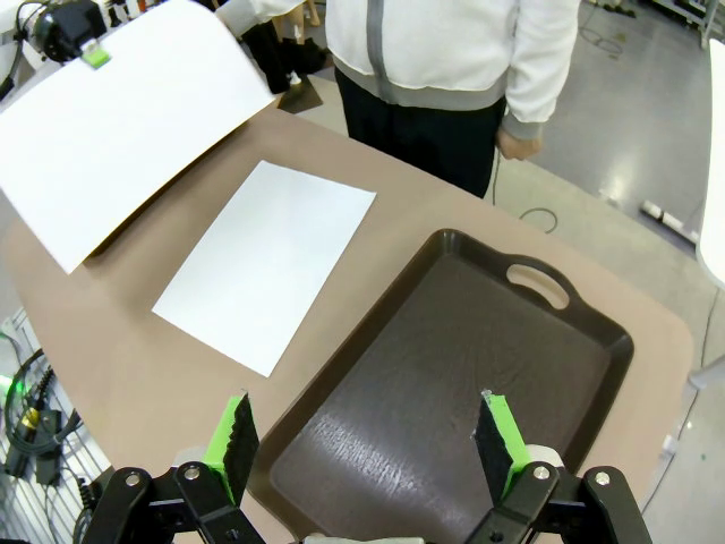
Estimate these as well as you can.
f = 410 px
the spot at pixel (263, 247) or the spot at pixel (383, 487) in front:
The spot at pixel (383, 487).
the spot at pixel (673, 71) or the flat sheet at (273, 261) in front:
The flat sheet at (273, 261).
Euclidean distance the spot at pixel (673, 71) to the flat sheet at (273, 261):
2.87 metres.
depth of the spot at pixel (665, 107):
1.68 metres.
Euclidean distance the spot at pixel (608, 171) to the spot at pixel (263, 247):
1.70 metres.
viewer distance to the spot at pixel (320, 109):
1.82 metres.
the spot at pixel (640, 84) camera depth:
1.79 metres.
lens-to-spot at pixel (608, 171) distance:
1.57 metres.
